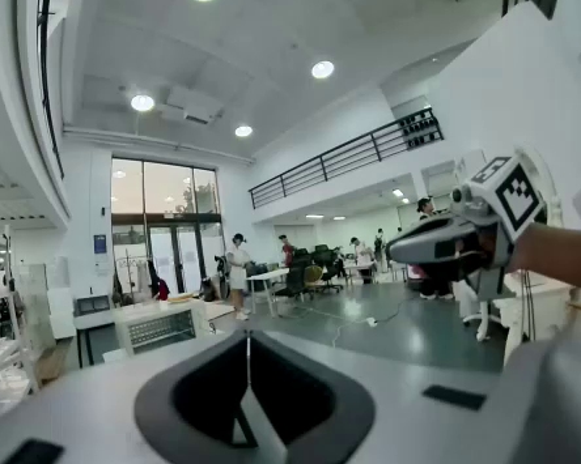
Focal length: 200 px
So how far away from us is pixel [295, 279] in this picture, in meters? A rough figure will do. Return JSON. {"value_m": 3.44}
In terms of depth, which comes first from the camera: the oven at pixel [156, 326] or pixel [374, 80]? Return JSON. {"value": "oven at pixel [156, 326]"}
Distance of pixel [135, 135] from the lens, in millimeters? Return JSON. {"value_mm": 3867}
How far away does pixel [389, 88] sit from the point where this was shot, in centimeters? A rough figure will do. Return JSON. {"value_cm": 497}
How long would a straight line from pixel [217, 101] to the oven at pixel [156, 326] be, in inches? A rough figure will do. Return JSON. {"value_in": 211}
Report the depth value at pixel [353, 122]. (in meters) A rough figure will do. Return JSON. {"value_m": 5.19}
